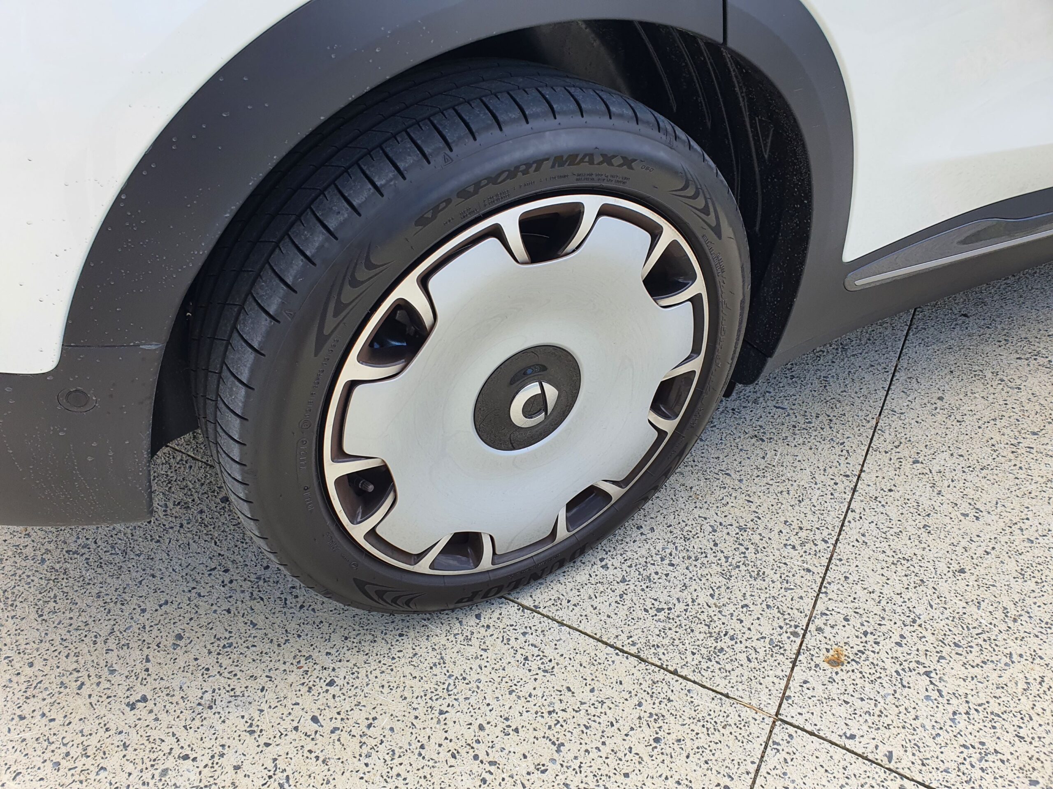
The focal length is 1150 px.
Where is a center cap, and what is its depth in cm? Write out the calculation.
Location: (527, 397)
Opposite edges: (483, 440), (571, 355)
Span in the image = sqrt((571 - 483)^2 + (440 - 355)^2) = 122 px
Actual span: about 14.2 cm
Depth = focal length * actual span / span in the image = 1150 * 14.2 / 122 = 133.9 cm
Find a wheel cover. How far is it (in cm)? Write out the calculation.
Location: (465, 378)
Opposite edges: (351, 536), (676, 233)
Span in the image = sqrt((676 - 351)^2 + (536 - 233)^2) = 444 px
Actual span: about 50.8 cm
Depth = focal length * actual span / span in the image = 1150 * 50.8 / 444 = 131.6 cm
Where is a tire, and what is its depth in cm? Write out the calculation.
Location: (371, 250)
Opposite edges: (232, 498), (645, 106)
Span in the image = sqrt((645 - 232)^2 + (498 - 106)^2) = 569 px
Actual span: about 57.8 cm
Depth = focal length * actual span / span in the image = 1150 * 57.8 / 569 = 116.8 cm
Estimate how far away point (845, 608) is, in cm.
151.7
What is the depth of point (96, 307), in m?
1.055
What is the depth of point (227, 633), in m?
1.484
